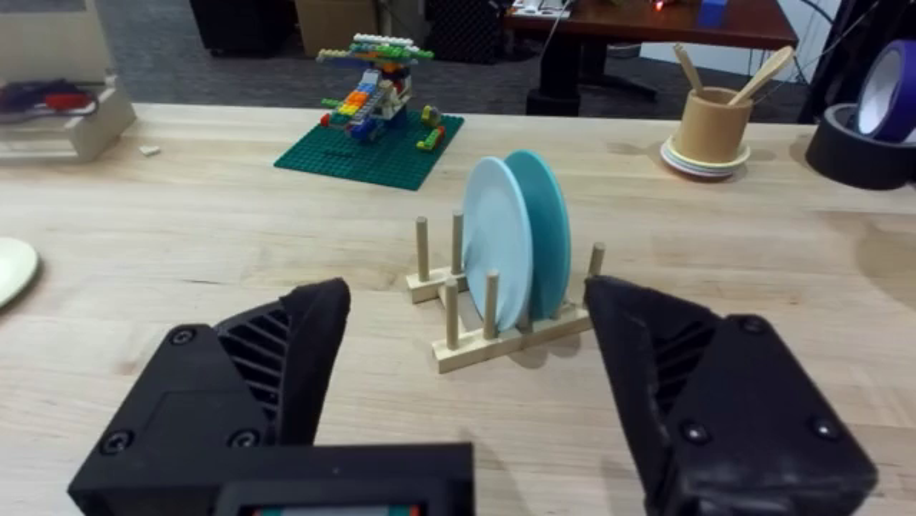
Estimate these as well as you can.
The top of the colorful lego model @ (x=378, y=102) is 10 centimeters above the table.
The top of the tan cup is 8 centimeters above the table.
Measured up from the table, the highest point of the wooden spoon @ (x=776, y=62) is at 12 centimeters.
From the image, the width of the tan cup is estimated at 6 centimeters.
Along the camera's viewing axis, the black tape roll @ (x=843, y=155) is 51 centimeters out.
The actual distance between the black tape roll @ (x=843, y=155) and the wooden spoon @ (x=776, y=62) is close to 12 centimeters.
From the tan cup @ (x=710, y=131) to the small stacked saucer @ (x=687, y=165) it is 4 centimeters.
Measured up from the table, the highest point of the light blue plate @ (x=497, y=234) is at 11 centimeters.
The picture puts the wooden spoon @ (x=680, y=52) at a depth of 48 centimeters.
